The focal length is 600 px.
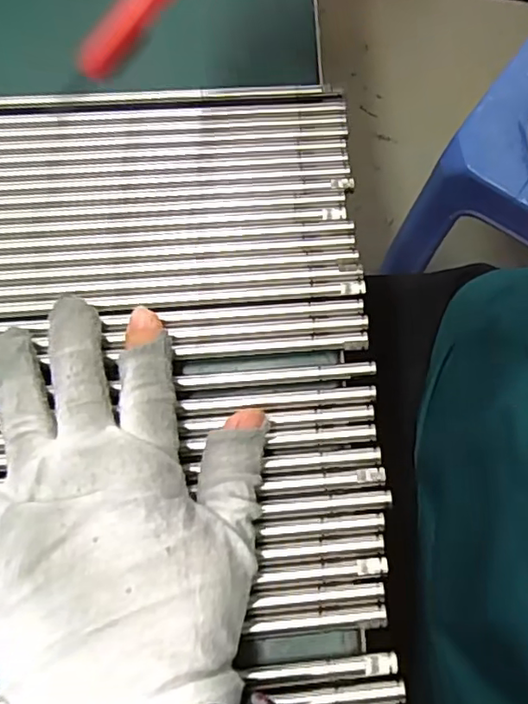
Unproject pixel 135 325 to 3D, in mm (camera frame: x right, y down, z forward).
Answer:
(-53, -14, 266)

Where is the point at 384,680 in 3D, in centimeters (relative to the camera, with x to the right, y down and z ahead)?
(4.6, 11.6, 23.4)

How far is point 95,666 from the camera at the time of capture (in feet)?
0.67

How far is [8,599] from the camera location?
22.9 cm

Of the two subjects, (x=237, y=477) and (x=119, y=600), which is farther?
(x=237, y=477)

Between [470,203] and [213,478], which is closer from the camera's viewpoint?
[213,478]

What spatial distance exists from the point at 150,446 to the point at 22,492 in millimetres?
49

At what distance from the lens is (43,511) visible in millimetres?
231

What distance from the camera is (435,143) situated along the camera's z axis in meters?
1.11

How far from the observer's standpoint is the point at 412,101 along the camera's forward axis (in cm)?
113.9

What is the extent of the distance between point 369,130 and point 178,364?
1.00 metres

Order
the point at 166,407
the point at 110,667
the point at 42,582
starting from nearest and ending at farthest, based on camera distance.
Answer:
the point at 110,667 < the point at 42,582 < the point at 166,407

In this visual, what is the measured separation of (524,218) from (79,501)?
589mm

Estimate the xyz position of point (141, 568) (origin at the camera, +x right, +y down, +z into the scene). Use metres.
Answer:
(-0.038, 0.068, 0.215)

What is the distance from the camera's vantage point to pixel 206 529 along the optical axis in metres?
0.23

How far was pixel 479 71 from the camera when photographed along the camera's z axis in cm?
109.4

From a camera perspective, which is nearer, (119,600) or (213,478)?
(119,600)

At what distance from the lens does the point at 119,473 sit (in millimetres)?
235

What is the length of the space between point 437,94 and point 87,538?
1160mm

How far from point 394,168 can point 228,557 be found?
1014 millimetres

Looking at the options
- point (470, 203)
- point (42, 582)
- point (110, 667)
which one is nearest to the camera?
point (110, 667)

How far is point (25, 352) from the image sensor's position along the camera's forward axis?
0.27 meters

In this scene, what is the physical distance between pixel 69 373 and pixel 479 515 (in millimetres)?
184
